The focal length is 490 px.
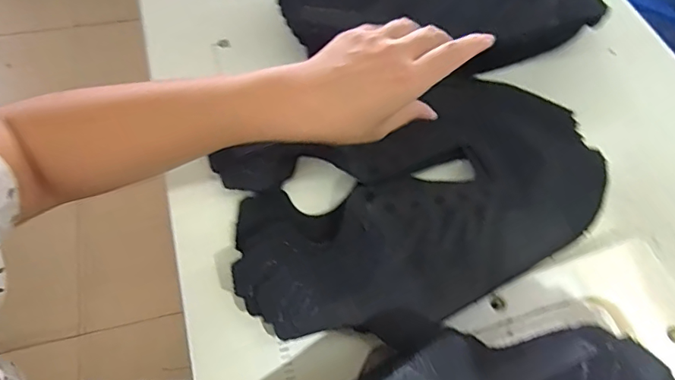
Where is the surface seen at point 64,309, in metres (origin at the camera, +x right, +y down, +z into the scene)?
(-0.589, 0.258, 1.035)

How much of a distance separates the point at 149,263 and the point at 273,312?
791 millimetres

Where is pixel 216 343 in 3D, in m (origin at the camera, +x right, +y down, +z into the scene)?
(-0.086, 0.109, 0.347)

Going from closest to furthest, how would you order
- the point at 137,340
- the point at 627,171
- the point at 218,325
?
the point at 218,325 → the point at 627,171 → the point at 137,340

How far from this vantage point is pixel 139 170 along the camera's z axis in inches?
13.45

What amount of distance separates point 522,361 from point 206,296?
0.22m

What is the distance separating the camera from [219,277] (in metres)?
0.37

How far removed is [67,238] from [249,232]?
74.1cm

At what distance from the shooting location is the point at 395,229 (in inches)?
14.77

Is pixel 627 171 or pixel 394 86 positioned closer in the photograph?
pixel 394 86

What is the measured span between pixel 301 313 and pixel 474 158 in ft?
0.62

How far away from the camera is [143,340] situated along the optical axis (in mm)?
1119

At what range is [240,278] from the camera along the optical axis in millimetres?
350

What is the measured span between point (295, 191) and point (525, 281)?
188 mm

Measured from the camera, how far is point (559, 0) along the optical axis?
0.45m

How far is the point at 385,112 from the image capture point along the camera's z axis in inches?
12.70

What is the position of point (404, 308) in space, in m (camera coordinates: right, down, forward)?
(0.047, 0.084, 0.352)

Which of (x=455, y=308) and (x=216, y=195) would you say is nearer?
(x=455, y=308)

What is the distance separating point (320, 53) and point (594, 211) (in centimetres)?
26.8

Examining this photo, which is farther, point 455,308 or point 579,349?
point 455,308

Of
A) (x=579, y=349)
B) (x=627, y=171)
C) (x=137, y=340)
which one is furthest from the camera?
(x=137, y=340)

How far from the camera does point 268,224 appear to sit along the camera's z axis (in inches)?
14.94

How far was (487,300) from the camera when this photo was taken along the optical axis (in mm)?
364
